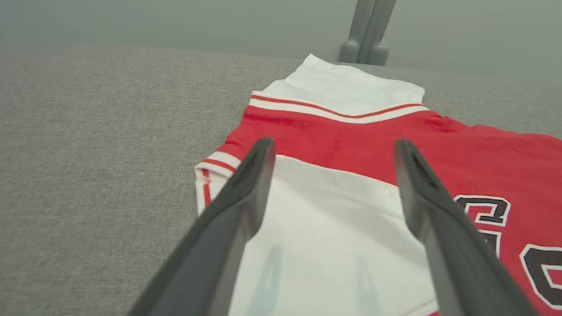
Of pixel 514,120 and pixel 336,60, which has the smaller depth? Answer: Pixel 514,120.
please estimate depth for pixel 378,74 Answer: 33.1 cm.
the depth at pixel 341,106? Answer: 26.2 cm.
